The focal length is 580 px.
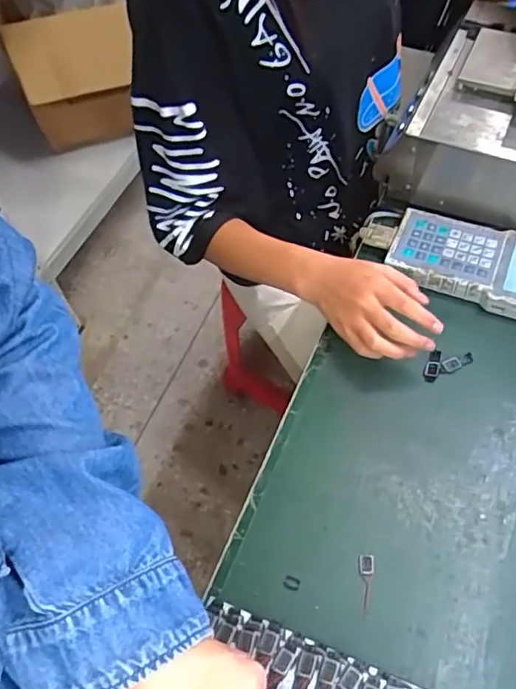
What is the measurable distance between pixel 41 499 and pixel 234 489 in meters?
0.98

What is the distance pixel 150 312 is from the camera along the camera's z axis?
154.6cm

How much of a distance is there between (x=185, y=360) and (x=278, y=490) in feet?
3.15

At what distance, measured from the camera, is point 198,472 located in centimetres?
133.1

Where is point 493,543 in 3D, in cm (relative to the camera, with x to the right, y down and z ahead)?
(21.8, 18.4, 50.4)

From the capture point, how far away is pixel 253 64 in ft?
2.23

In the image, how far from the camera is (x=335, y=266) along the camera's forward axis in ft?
1.98

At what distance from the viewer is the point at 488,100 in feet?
2.17

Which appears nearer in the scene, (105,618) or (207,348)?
(105,618)

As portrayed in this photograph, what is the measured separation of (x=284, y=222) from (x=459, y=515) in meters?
0.51

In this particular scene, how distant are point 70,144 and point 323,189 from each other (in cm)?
94.6

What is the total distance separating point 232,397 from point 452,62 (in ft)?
2.97

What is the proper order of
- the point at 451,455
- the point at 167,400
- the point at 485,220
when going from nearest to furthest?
the point at 451,455 < the point at 485,220 < the point at 167,400

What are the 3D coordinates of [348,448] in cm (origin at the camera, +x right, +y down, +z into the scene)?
(9.3, 10.5, 57.1)

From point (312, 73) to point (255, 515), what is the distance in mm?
501

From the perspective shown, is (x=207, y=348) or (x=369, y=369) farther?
(x=207, y=348)

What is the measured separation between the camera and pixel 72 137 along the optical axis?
5.036 feet

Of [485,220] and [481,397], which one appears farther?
[485,220]

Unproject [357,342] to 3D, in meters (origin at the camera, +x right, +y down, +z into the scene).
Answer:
(0.103, -0.002, 0.579)

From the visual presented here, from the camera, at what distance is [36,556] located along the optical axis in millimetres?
326

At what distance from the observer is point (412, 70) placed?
97.0 centimetres

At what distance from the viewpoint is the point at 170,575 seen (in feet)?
1.19

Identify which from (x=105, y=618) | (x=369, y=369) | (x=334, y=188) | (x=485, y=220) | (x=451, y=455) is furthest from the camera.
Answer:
(x=334, y=188)
